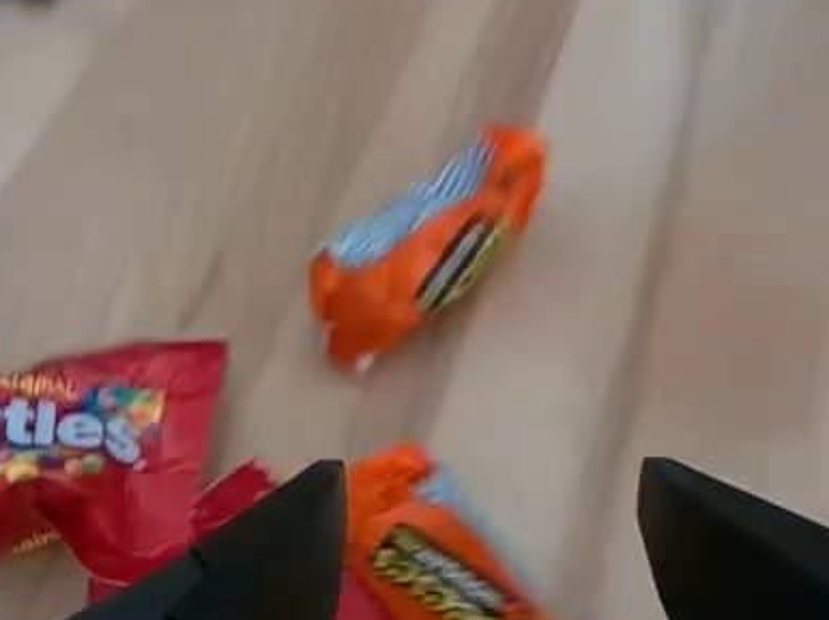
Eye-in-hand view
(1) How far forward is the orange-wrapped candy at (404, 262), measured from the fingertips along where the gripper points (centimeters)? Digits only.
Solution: 7.1
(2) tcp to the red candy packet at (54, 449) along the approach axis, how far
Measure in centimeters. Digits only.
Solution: 3.5
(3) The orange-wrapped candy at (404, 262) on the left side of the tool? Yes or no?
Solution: Yes.
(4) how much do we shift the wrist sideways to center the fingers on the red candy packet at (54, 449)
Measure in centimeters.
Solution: left: 9.0
